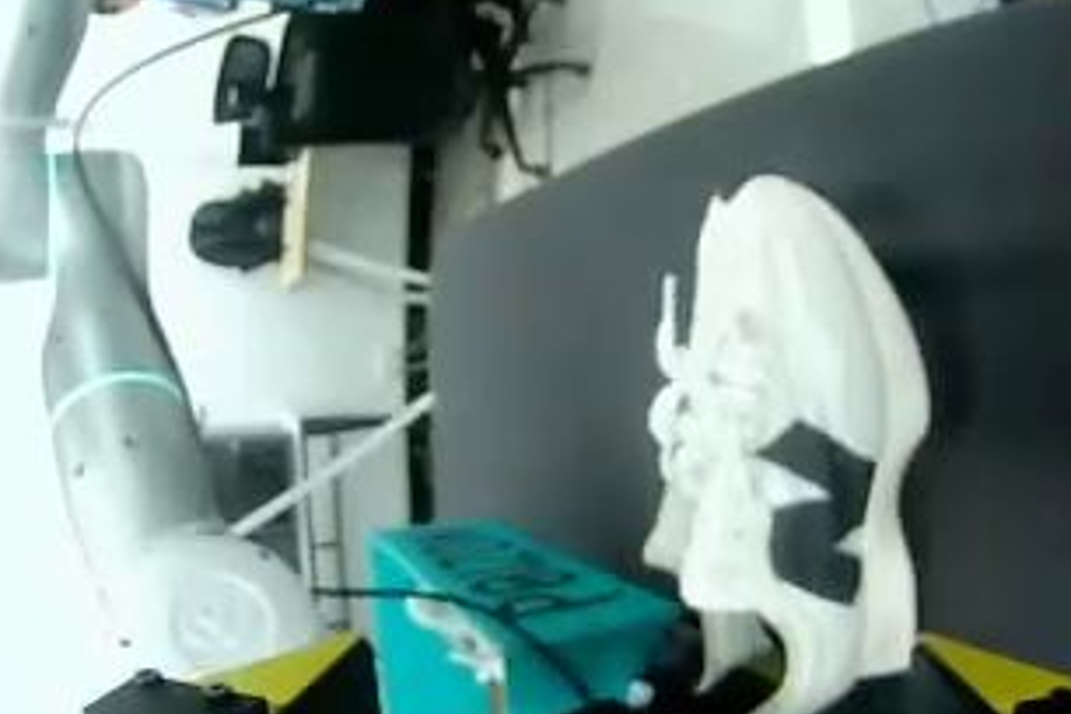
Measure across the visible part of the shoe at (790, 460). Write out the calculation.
Real size ≈ 12.1 cm
Endpoints: (663, 460), (908, 460)
Apparent size = 908 − 663 = 245 px
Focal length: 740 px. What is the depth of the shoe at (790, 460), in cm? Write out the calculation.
Distance = focal length × real size ÷ apparent size = 740 × 12.1 ÷ 245 = 36.5 cm
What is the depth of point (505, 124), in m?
2.42
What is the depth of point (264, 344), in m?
2.89
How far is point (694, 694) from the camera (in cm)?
33.9
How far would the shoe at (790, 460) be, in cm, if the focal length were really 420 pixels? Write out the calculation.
Distance = focal length × real size ÷ apparent size = 420 × 12.1 ÷ 245 = 20.7 cm
